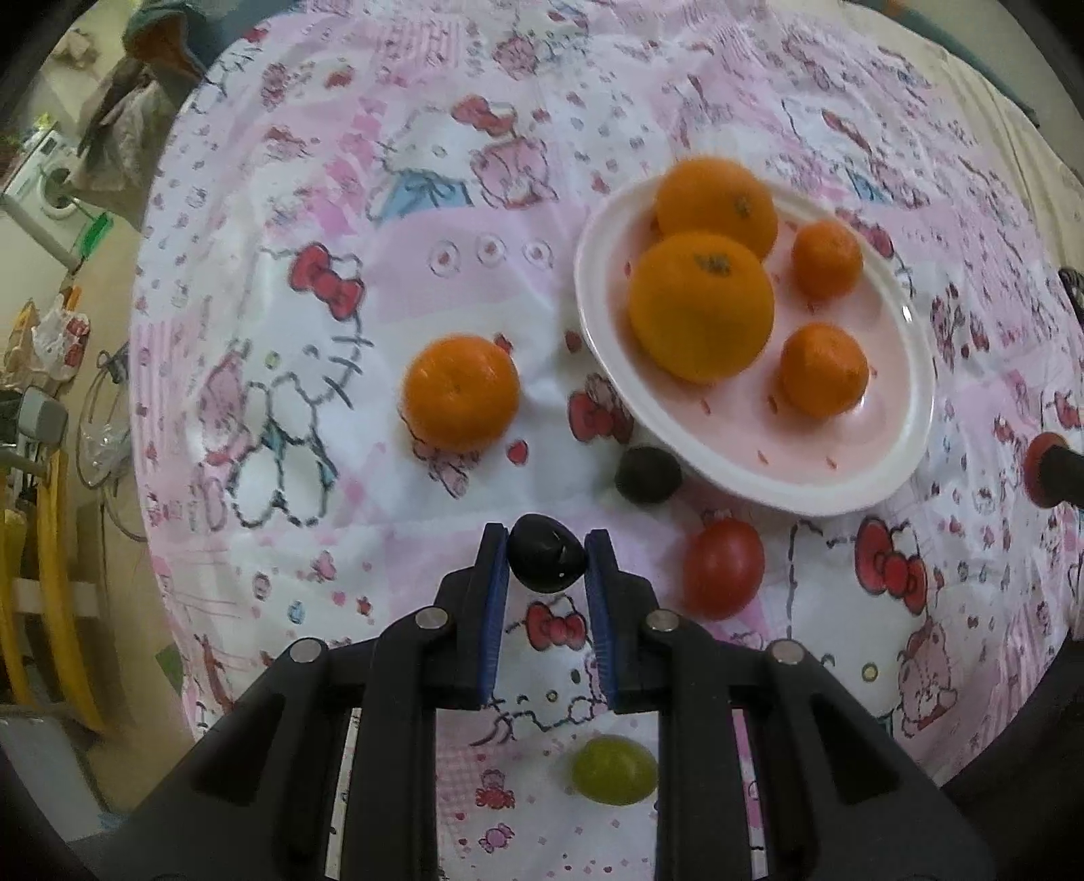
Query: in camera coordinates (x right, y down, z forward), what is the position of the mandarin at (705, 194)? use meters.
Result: 0.073, -0.109, 0.156
